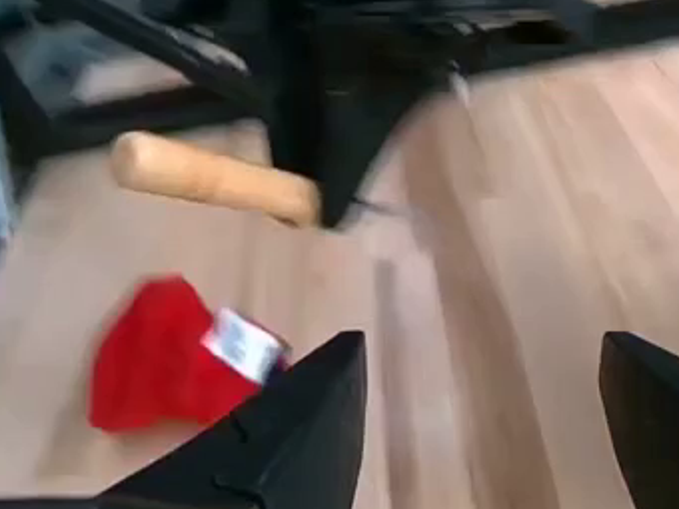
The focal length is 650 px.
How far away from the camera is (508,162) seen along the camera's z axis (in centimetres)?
52.0

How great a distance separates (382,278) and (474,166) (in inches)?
5.39

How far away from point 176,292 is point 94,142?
1.068ft

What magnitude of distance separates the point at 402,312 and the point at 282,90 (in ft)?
0.75

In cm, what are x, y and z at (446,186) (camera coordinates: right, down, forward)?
(8.8, -5.5, 51.9)

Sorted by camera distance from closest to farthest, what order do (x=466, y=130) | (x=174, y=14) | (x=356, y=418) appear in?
(x=356, y=418) < (x=174, y=14) < (x=466, y=130)

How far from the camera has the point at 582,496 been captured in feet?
1.06

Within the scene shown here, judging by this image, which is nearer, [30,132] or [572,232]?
[572,232]

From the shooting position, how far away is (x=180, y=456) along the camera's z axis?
0.221 ft

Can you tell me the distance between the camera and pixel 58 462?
42.4cm

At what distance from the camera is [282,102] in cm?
24.7

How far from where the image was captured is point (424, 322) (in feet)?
1.41

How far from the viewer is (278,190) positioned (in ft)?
0.76

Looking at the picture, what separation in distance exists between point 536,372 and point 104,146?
1.628 ft

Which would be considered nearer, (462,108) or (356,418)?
(356,418)

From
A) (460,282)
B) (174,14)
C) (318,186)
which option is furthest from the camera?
(460,282)

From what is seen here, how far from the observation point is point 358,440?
0.324 feet

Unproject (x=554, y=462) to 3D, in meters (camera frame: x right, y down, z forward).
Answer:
(0.117, 0.113, 0.340)

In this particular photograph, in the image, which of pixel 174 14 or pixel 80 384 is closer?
pixel 174 14

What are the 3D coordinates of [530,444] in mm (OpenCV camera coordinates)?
(107, 106, 351)

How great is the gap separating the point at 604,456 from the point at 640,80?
374 millimetres

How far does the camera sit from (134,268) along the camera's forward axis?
53.8cm

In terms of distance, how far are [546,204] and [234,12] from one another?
0.31 meters
